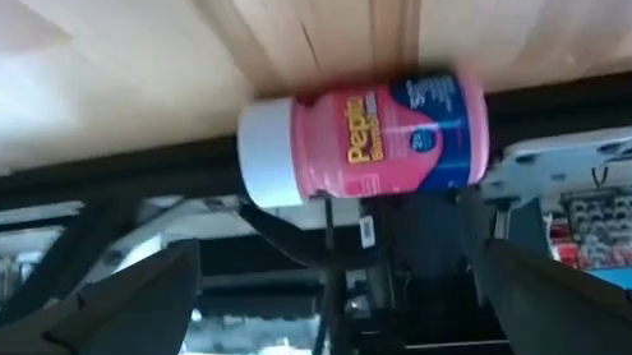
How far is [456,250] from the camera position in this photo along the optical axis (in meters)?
0.148

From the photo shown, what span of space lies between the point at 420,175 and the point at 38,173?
186mm

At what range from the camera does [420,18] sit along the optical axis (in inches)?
4.36

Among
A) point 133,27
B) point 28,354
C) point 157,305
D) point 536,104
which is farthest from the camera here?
point 536,104

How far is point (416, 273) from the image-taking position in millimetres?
153

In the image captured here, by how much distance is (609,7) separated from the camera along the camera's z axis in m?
0.112

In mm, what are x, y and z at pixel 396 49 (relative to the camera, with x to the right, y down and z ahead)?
(24, -38, 125)

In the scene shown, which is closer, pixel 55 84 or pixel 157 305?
pixel 157 305

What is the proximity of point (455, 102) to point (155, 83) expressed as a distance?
9.4 cm

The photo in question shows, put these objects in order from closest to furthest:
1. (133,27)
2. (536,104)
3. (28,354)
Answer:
(28,354)
(133,27)
(536,104)

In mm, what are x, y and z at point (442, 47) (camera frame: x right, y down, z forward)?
(38, -39, 126)

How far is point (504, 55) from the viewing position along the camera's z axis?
13.4 cm

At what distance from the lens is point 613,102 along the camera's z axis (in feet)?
0.509

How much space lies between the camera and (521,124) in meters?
0.162

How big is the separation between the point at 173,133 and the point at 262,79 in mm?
59

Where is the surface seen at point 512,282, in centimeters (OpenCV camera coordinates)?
(4.5, 2.4, 9.3)

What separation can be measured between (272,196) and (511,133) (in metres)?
0.096

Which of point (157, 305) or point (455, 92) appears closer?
point (157, 305)

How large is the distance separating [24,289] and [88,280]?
0.025 meters

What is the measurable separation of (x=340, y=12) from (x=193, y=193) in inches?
4.43

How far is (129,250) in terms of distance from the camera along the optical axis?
0.663 ft

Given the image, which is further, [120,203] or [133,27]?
[120,203]

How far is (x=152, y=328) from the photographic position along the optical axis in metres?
0.078
